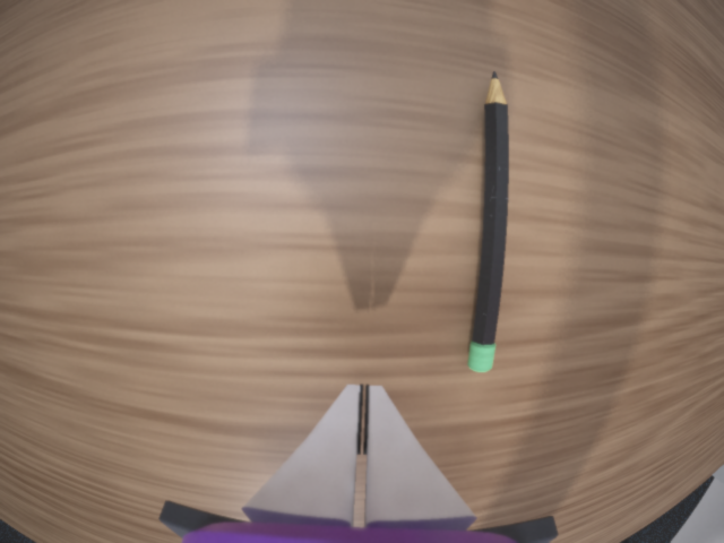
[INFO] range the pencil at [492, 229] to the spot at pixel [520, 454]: 11.4 centimetres
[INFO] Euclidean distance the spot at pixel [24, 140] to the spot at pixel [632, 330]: 31.1 centimetres
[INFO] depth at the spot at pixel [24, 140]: 8.5 centimetres
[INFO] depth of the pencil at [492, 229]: 10.3 centimetres
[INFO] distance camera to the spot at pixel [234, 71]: 9.4 centimetres
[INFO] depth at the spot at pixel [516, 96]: 10.4 centimetres
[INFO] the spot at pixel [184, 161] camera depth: 9.7 centimetres
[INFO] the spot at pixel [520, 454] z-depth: 13.3 centimetres
